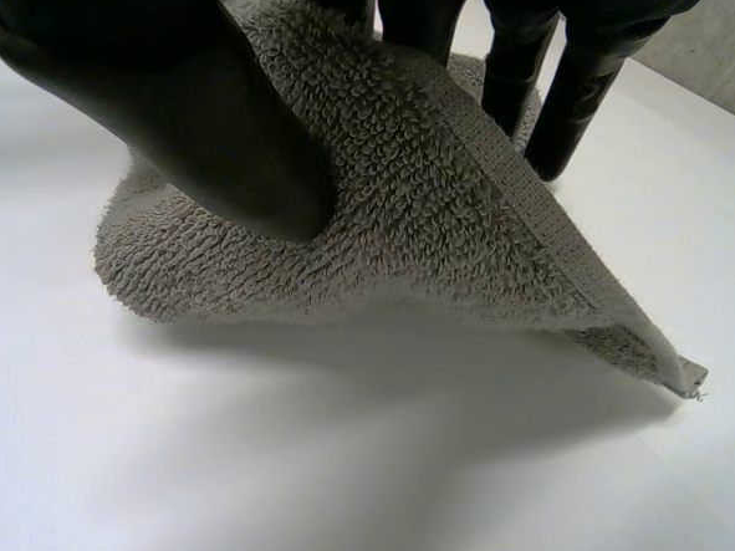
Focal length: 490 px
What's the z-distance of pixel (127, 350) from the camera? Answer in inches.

8 inches.

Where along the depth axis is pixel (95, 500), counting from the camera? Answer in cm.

16 centimeters.

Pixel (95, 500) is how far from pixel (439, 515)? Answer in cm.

12 centimeters.

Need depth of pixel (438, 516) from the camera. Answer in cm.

17 centimeters.

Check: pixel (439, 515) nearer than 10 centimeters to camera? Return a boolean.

False

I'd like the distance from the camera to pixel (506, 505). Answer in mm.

181 millimeters.

